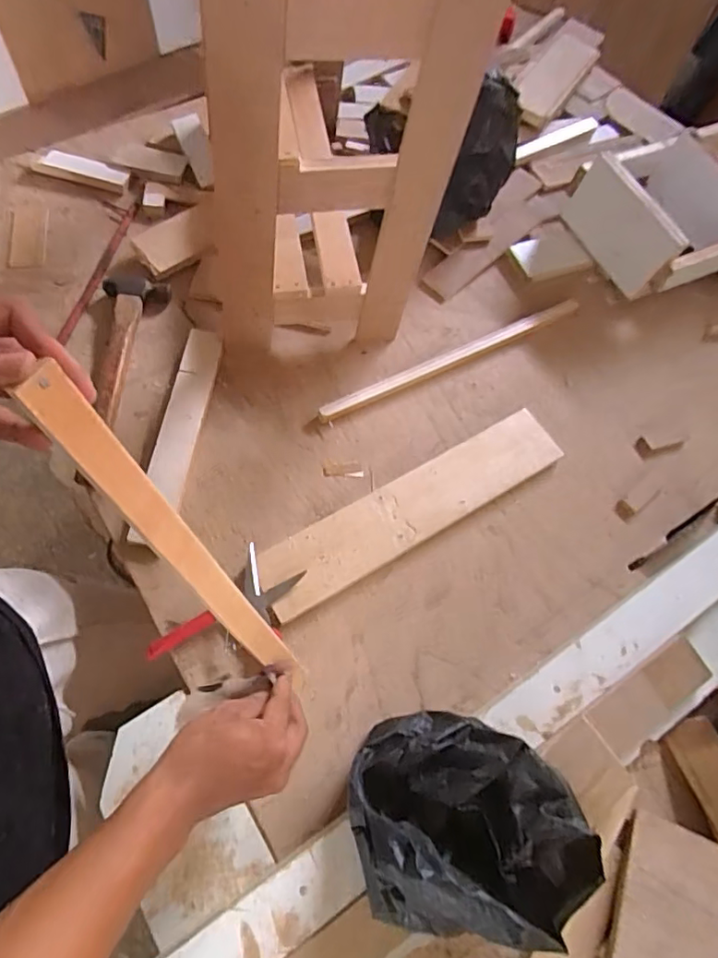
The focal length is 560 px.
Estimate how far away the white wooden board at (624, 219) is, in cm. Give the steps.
Edge pixels: (585, 170), (662, 272)
Physical size ≈ 18.4 cm
Size in pixels = √((662 − 585)² + (272 − 170)²) = 128 px
Depth = focal length × physical size / size in pixels = 560 × 18.4 / 128 = 80.5 cm
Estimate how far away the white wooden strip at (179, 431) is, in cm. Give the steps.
Edge pixels: (206, 331), (162, 495)
Physical size ≈ 21.0 cm
Size in pixels = √((206 − 162)² + (495 − 331)²) = 170 px
Depth = focal length × physical size / size in pixels = 560 × 21.0 / 170 = 69.2 cm
